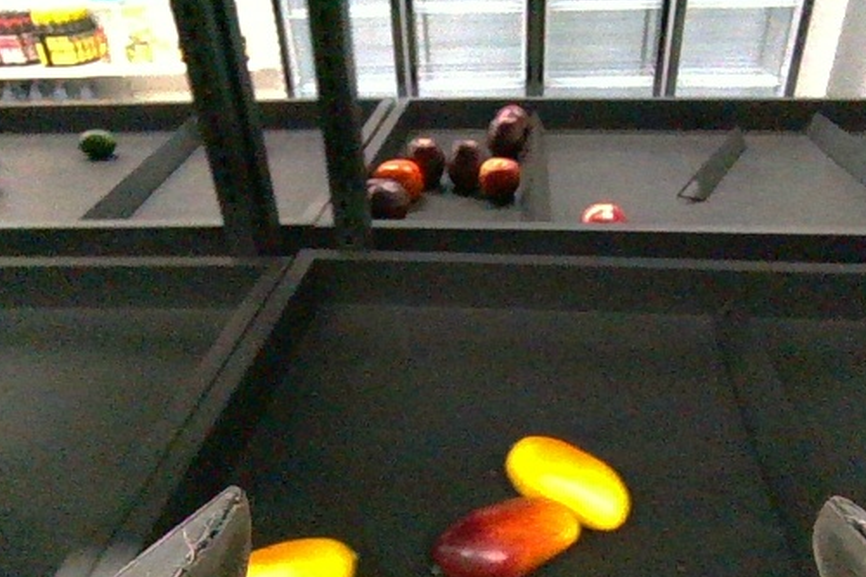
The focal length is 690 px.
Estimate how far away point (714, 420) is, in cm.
72.3
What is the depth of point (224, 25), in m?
0.770
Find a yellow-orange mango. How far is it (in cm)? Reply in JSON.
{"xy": [565, 482], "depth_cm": 60.2}
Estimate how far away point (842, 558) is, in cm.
9.4
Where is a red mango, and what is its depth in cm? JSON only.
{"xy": [508, 539], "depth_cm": 54.1}
